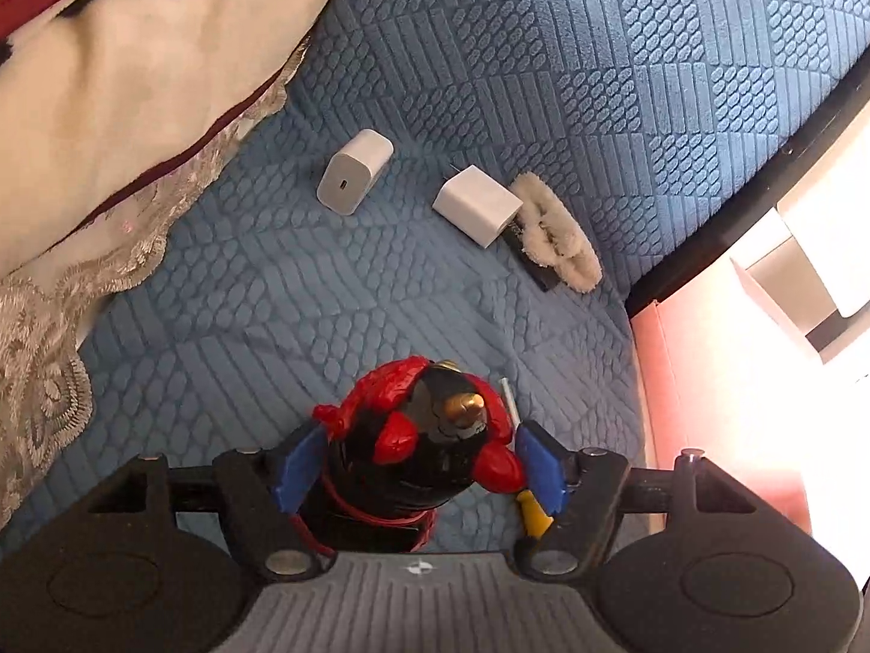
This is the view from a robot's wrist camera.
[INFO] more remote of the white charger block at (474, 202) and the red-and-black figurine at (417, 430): The white charger block
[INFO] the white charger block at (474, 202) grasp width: 5 cm
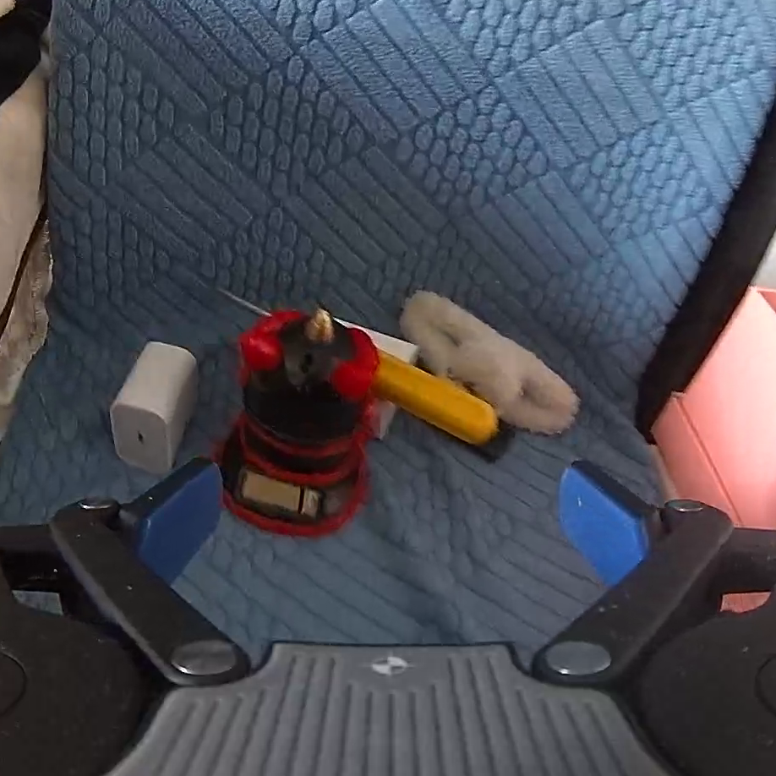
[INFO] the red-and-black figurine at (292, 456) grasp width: 6 cm
